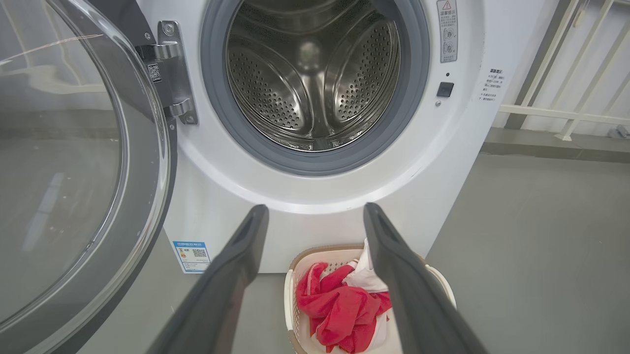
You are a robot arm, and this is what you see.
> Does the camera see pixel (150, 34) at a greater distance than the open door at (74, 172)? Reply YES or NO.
YES.
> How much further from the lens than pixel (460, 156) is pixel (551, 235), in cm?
39.8 cm.
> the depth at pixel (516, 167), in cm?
127.0 cm.
